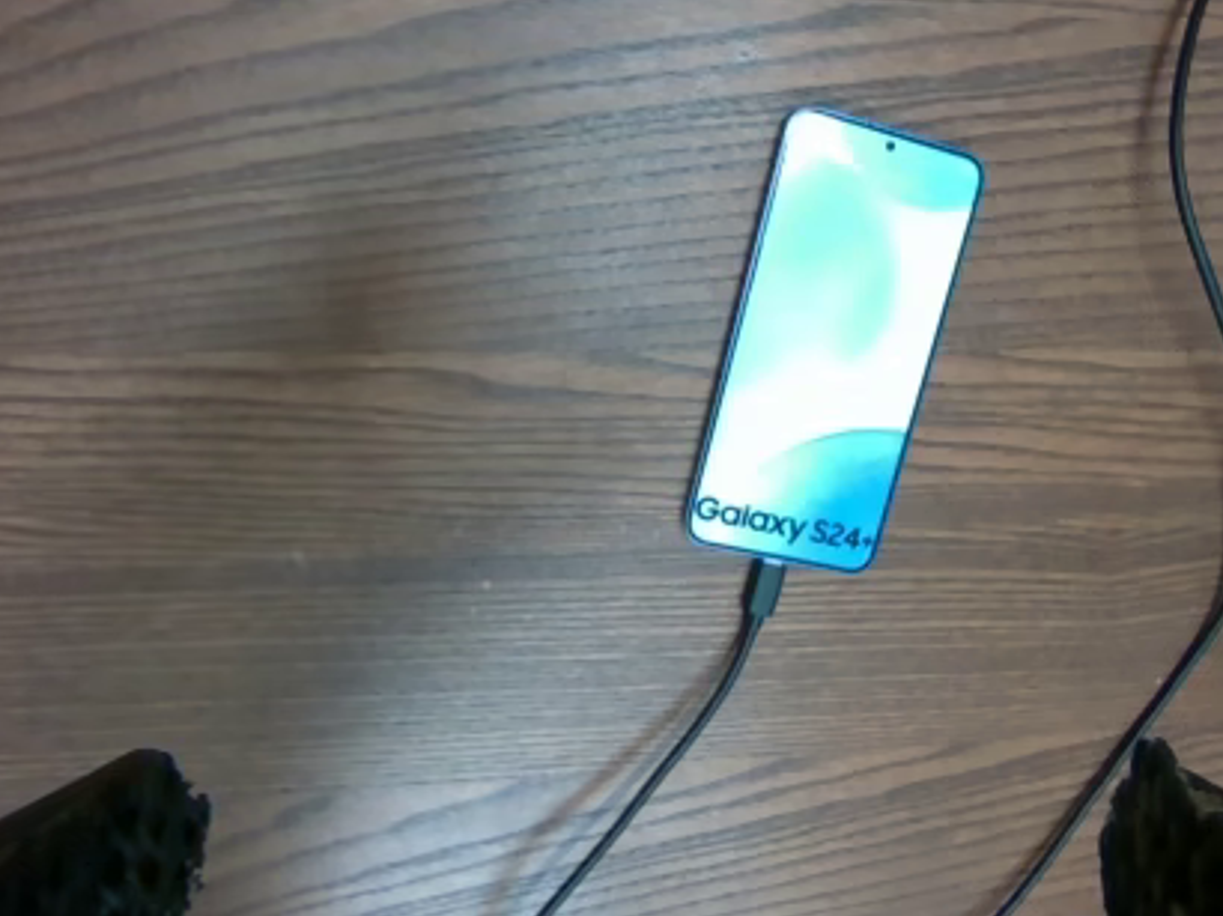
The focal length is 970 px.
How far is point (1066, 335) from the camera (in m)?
0.373
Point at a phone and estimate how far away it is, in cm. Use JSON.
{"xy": [872, 207], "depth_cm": 34.0}
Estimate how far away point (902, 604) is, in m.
0.386
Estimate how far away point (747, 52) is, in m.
0.330
